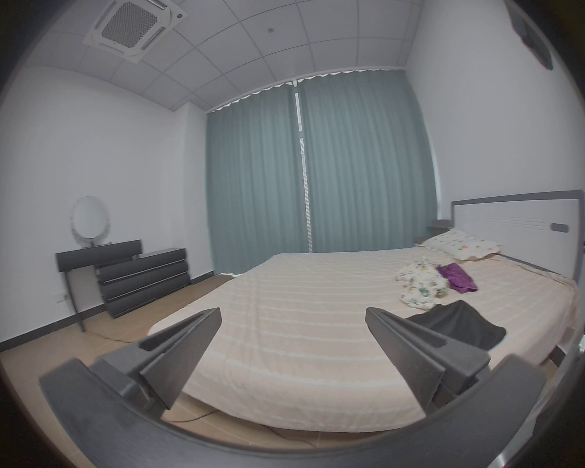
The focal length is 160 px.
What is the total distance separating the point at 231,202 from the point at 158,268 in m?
1.353

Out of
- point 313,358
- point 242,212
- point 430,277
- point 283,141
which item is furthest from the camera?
point 242,212

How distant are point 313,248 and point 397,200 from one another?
1203 mm

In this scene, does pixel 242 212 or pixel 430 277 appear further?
pixel 242 212

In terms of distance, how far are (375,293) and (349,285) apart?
0.157 m

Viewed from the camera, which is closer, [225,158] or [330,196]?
[330,196]

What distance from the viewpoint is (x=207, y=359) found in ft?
1.155

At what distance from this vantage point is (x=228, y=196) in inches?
88.98

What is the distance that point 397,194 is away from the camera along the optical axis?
5.458 feet

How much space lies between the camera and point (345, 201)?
1841mm

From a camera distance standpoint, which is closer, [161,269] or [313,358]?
[313,358]

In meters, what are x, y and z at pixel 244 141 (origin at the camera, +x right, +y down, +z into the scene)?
(-0.710, -1.390, 2.110)

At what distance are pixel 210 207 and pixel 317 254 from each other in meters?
1.849

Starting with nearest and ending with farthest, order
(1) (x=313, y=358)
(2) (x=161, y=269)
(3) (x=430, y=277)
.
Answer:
(1) (x=313, y=358) → (3) (x=430, y=277) → (2) (x=161, y=269)

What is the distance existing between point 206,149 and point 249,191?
122.7cm

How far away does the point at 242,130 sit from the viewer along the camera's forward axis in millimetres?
2102

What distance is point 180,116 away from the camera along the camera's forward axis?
1.878 metres

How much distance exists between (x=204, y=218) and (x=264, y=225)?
41.60 inches

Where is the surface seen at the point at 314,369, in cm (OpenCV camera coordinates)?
(5.7, 33.6, 31.5)

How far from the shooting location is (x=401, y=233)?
66.96 inches

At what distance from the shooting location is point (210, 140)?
227.5 centimetres

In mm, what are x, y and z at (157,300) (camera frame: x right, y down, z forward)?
(-1583, 781, 1431)

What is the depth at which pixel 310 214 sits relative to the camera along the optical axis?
196.9 centimetres
